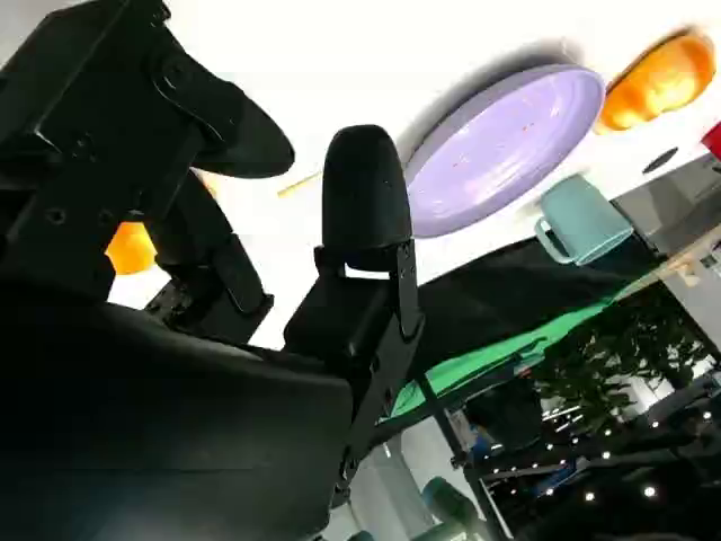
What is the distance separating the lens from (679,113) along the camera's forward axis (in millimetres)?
536

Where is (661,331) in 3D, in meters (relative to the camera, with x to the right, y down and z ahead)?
(2.736, 0.523, 3.981)

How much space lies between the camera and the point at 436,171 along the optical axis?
1.198 ft

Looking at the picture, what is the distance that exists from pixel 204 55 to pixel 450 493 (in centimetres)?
149.8

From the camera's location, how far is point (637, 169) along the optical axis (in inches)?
26.11

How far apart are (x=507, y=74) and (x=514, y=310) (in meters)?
0.78

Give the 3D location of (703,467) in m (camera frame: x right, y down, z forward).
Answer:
(3.337, 1.882, 4.265)

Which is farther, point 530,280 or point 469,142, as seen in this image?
point 530,280

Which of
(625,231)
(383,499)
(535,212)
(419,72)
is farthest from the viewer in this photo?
(383,499)

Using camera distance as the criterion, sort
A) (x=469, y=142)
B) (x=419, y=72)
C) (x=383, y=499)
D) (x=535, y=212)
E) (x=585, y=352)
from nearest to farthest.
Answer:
(x=419, y=72) → (x=469, y=142) → (x=535, y=212) → (x=383, y=499) → (x=585, y=352)

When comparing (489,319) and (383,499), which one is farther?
(383,499)

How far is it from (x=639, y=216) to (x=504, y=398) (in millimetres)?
1806

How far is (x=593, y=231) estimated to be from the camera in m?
0.52

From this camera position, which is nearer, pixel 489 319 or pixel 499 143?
pixel 499 143

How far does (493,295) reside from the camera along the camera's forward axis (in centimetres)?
101.4

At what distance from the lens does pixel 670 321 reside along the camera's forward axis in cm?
392.3

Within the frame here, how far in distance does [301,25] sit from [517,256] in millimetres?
947

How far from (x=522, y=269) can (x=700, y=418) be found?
182.64 inches

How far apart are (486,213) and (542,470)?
18.602 ft

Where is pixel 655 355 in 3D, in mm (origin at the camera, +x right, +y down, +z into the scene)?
(2707, 748, 4030)

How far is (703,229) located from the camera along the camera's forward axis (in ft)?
5.88

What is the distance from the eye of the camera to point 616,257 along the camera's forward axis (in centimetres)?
109.7

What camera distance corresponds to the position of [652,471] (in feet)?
14.80
